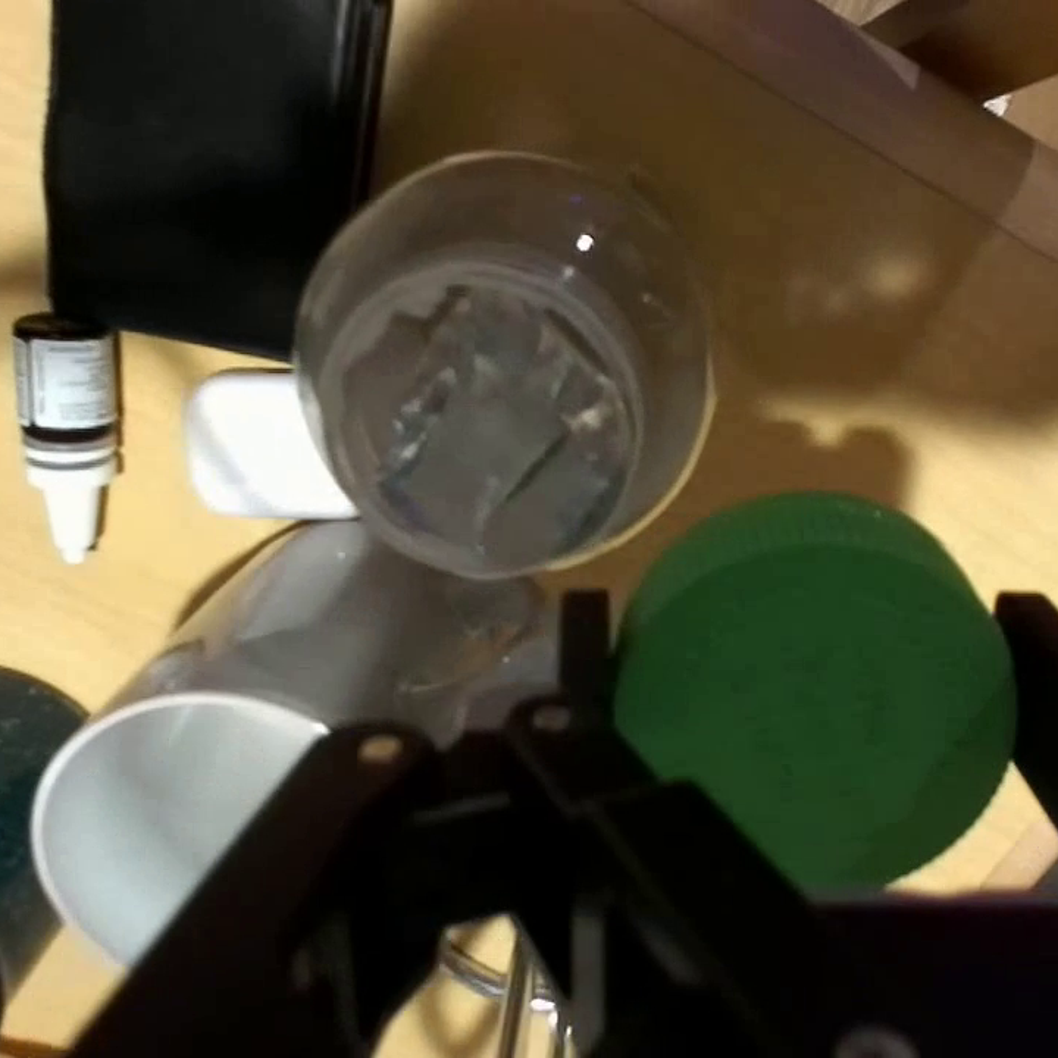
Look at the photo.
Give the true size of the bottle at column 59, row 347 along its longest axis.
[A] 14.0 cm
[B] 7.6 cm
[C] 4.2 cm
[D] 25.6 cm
B
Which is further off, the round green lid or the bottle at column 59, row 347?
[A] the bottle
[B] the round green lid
A
